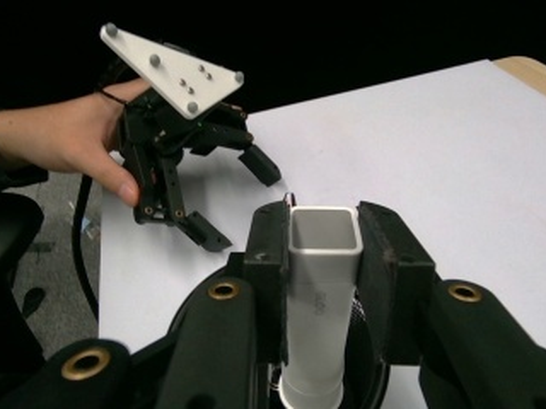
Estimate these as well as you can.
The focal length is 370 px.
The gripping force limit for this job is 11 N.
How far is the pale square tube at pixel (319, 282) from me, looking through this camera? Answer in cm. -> In this image, the depth of the pale square tube at pixel (319, 282) is roughly 9.6cm.
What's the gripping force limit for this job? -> The gripping force limit is 11 N.
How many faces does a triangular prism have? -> Five faces
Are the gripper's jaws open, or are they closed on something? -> Closed on an object
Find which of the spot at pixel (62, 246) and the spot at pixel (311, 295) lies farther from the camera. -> Depth comparison of the spot at pixel (62, 246) and the spot at pixel (311, 295): the farther is the spot at pixel (62, 246).
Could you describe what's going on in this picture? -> Two black gripper jaws in the foreground hold a white piece upright over a white tabletop. On the left, a person's hand is on a black mechanical hand-like device topped with a white triangular plate carrying small grey balls. The background is dark, with some grey carpet visible at the lower left.
